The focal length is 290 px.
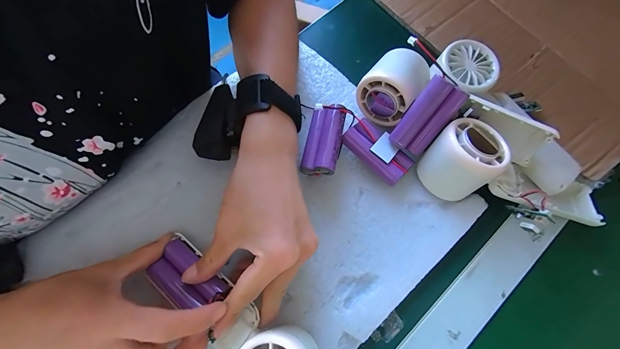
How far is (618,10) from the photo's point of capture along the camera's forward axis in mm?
379

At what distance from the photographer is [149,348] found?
7.17 inches

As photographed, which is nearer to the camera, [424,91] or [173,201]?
[424,91]

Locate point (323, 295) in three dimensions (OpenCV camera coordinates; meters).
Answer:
(0.012, 0.104, 0.252)

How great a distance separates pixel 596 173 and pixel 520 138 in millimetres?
111

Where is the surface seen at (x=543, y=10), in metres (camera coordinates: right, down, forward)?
(0.369, -0.258, 0.459)

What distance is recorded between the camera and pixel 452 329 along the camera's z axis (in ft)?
0.828

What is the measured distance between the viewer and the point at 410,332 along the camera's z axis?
0.253 meters

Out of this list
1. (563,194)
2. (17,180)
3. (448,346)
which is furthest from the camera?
(563,194)

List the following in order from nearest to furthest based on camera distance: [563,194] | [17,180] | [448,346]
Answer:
[17,180]
[448,346]
[563,194]

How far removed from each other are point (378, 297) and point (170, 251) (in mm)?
182

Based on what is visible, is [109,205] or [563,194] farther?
[563,194]

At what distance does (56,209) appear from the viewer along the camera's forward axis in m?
0.225

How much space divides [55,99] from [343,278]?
250mm

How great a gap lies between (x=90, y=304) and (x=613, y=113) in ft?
1.755

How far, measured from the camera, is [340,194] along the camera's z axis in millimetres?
279

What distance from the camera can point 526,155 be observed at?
25.4cm

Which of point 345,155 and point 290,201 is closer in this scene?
point 290,201

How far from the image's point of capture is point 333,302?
24.9cm

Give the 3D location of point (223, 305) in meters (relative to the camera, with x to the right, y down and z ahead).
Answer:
(-0.060, 0.091, 0.200)

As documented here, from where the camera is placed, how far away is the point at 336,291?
9.97 inches

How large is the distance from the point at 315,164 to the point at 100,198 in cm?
19.5

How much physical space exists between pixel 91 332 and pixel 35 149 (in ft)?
0.435
